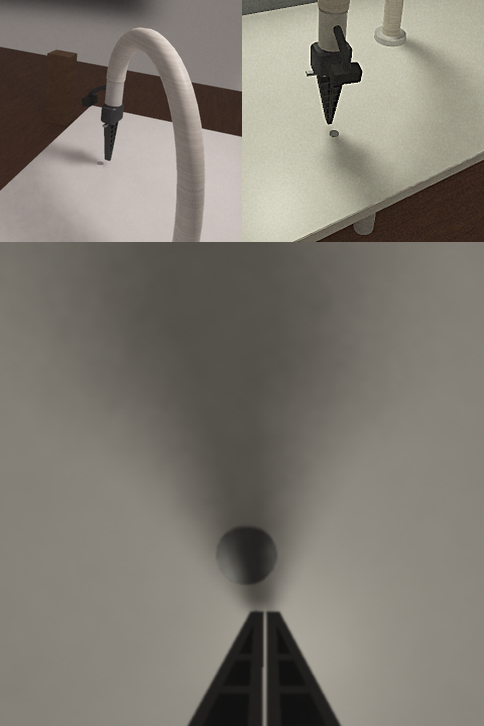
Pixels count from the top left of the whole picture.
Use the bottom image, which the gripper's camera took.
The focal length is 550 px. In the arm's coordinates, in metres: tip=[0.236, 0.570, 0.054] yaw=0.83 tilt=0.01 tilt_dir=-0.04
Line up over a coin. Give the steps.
Coin: at (247, 554)
Spot straight below the gripper: (264, 613)
Gap right in the picture ≈ -0.005 m
Gap up in the picture ≈ 0.021 m
Picture right, in the arm's axes = (cos(yaw), sin(yaw)) = (cos(0.83), sin(0.83)) = (0.675, 0.738)
Picture up, in the arm's axes = (-sin(yaw), cos(yaw)) = (-0.738, 0.675)
Move = gap right * picture right + gap up * picture up = -0.005 * (0.675, 0.738) + 0.021 * (-0.738, 0.675) = (-0.019, 0.010) m
Target = tip + move = (0.236, 0.570) + (-0.019, 0.010) = (0.217, 0.580) m
Distance to move = sqrt((-0.019)^2 + 0.010^2) = 0.021 m
Already lined up (within 0.02 m)? 0.021 >= 0.02, so no
